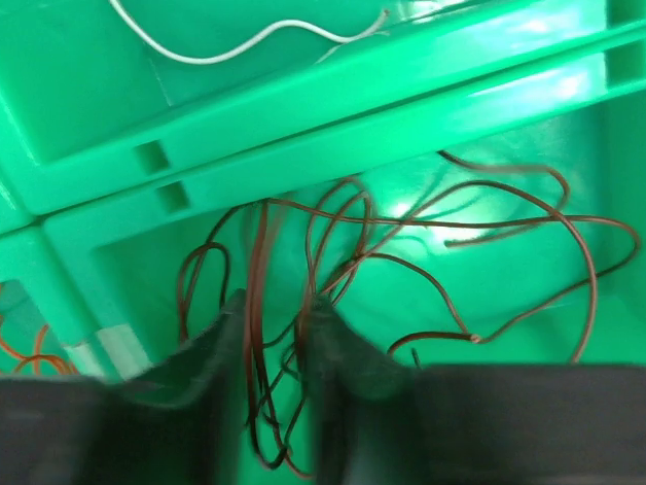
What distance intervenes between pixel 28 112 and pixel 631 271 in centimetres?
19.3

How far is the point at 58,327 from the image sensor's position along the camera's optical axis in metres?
0.109

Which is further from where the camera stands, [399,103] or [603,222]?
[603,222]

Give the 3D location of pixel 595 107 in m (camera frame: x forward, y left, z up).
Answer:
(0.155, -0.091, 0.045)

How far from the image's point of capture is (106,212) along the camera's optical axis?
96 mm

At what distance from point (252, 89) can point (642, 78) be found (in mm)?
70

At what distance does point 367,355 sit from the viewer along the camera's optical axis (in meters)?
0.090

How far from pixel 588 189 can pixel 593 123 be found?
2.4cm

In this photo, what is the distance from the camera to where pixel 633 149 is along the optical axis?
146 millimetres

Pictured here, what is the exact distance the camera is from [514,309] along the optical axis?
18.9 cm

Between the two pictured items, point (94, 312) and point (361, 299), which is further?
point (361, 299)

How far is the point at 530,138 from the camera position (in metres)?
0.160

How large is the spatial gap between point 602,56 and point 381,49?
3.8 centimetres

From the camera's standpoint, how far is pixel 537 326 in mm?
181

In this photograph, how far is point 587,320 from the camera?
6.77 inches

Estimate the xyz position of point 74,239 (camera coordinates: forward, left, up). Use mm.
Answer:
(100, 58, 1)

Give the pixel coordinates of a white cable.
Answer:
(248, 44)

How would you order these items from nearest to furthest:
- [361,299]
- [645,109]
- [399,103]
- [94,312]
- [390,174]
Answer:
1. [399,103]
2. [94,312]
3. [645,109]
4. [390,174]
5. [361,299]
